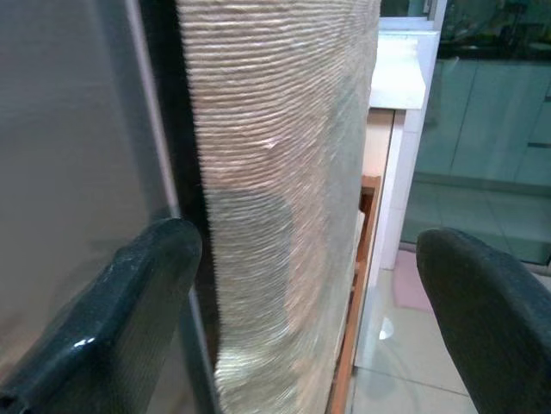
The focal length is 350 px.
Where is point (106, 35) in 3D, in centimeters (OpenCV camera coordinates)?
(-4.5, -4.7, 9.2)

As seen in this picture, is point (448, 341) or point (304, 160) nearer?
point (448, 341)

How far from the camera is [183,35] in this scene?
84 millimetres

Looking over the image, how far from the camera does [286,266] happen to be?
0.133 metres

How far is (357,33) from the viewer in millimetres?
166

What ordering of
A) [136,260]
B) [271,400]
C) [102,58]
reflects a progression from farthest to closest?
[271,400], [102,58], [136,260]

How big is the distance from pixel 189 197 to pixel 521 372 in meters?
0.091

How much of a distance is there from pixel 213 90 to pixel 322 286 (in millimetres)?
123

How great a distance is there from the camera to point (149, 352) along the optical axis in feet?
0.235

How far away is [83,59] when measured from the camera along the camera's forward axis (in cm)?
9.2

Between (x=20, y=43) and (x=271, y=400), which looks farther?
(x=271, y=400)

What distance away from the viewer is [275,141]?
0.341 ft

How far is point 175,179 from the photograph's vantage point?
0.358ft

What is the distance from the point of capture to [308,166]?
4.82 inches

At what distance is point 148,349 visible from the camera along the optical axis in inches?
2.80

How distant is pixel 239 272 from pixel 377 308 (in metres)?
1.103

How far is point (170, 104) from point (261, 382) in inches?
4.72

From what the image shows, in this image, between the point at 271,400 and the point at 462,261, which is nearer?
the point at 462,261

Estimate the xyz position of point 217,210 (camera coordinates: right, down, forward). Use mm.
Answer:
(-18, -1, 108)

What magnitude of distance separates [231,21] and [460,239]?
3.04 inches

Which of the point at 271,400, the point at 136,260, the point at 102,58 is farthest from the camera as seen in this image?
the point at 271,400

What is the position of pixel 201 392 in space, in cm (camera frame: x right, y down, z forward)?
(-3.3, 8.0, 15.5)
